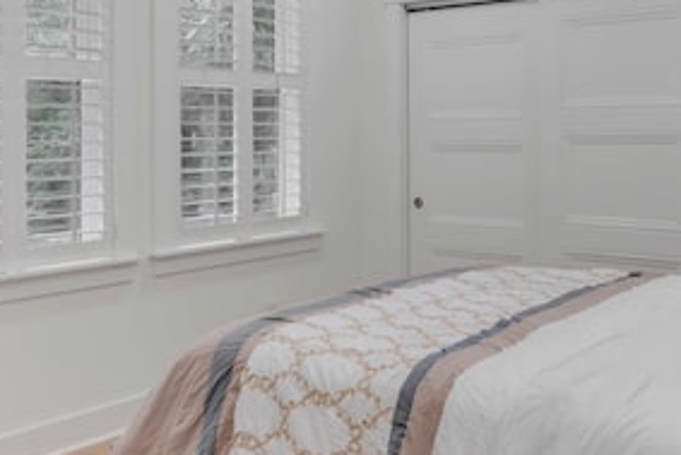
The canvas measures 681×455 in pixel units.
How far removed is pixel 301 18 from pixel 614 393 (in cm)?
324

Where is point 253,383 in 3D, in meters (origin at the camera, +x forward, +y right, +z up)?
(2.20, -0.20, -0.37)

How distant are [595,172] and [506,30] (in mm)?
890

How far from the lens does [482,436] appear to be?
1824 mm

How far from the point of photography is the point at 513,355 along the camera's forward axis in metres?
2.05

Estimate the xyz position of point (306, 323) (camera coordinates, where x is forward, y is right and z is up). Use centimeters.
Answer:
(238, -8, -25)

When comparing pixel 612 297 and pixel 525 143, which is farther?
pixel 525 143

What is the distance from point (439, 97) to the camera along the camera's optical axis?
4727mm

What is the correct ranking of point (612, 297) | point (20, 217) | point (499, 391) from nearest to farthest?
1. point (499, 391)
2. point (612, 297)
3. point (20, 217)

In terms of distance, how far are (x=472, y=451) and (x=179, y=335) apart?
256 cm

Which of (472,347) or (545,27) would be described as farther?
(545,27)

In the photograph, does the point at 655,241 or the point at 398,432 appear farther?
the point at 655,241

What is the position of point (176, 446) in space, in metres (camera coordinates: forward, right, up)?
(2.33, -0.39, -0.53)

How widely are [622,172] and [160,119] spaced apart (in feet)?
6.95

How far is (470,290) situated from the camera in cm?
286

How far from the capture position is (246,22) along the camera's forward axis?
4.29m

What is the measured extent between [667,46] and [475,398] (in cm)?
258

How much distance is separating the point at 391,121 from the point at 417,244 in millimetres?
697

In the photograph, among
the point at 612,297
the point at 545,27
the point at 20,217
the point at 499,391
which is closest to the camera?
the point at 499,391

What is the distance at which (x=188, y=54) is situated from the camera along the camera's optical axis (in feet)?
13.4

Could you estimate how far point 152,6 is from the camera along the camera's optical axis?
3909mm

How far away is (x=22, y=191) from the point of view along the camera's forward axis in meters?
3.58

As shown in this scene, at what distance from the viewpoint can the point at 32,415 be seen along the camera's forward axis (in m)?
3.70
